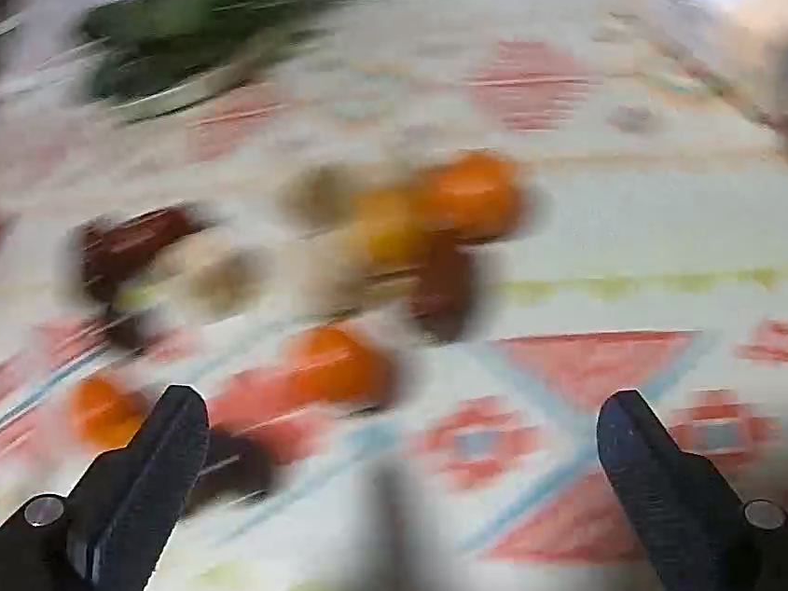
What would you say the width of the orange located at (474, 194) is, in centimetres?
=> approx. 3.8 cm
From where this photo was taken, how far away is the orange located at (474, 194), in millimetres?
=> approx. 213 mm
